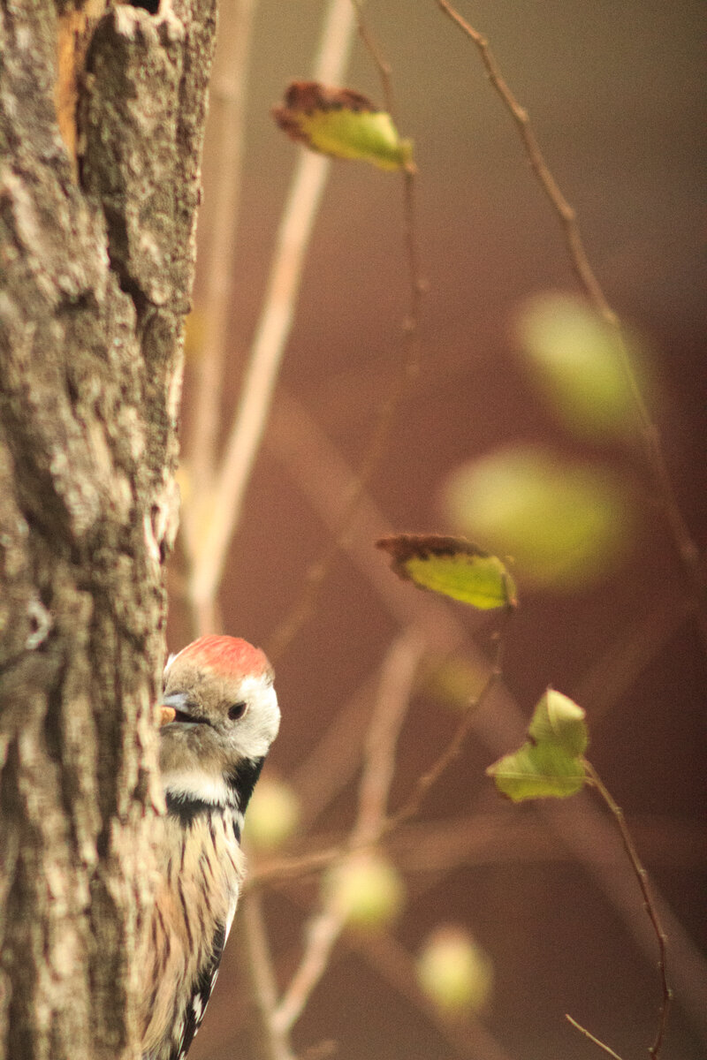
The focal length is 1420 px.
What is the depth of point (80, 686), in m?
0.21
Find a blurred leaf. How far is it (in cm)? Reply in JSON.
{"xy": [543, 514], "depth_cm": 29.3}
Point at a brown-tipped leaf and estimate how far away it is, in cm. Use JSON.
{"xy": [341, 125], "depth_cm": 25.2}
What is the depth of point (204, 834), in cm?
28.1
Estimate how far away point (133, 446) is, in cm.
21.0
